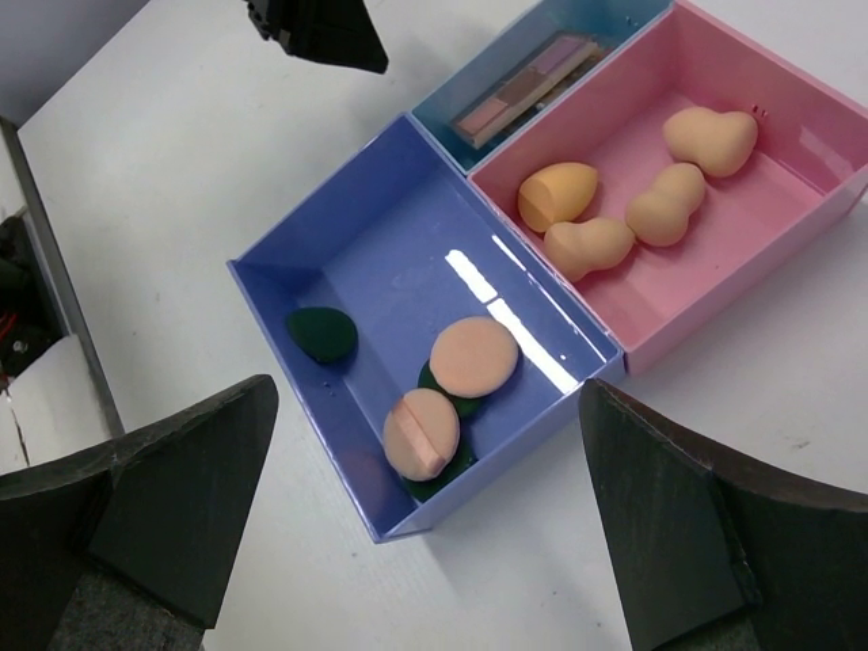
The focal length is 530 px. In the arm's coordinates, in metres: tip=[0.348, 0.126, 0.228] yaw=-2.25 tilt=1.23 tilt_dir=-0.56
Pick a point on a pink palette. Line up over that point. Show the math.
Pink palette: at (803, 179)
Spot straight below the gripper: (544, 455)
Gap right in the image ≈ 0.172 m
Gap up in the image ≈ 0.158 m
Image right, in the arm's axes = (cos(yaw), sin(yaw)) = (cos(-2.25), sin(-2.25)) = (-0.628, -0.778)
Image up, in the arm's axes = (-sin(yaw), cos(yaw)) = (0.778, -0.628)
Move = gap right × image right + gap up × image up = 0.172 × (-0.628, -0.778) + 0.158 × (0.778, -0.628) = (0.015, -0.233) m
New position = tip + move = (0.348, 0.126) + (0.015, -0.233) = (0.363, -0.107) m
Length of the move = √(0.015² + (-0.233)²) = 0.233 m
Lined up before the move (within 0.02 m)? 0.233 ≥ 0.02, so no
